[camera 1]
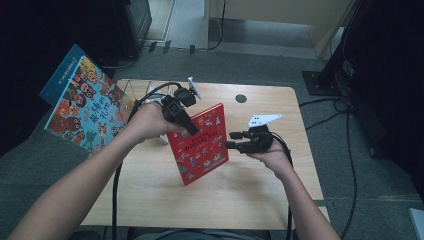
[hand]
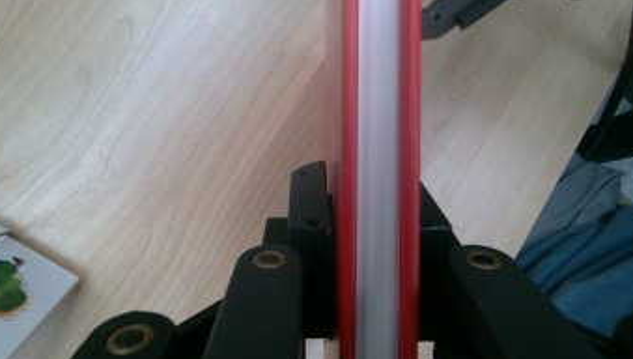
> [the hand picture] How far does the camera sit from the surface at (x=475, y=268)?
I'd say 7.2 cm.
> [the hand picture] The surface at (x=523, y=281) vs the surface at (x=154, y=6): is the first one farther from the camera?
Nope
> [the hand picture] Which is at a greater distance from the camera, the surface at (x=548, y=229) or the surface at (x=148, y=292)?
The surface at (x=548, y=229) is the farther one.
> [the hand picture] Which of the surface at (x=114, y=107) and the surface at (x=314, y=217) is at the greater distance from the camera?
The surface at (x=114, y=107) sits farther back.
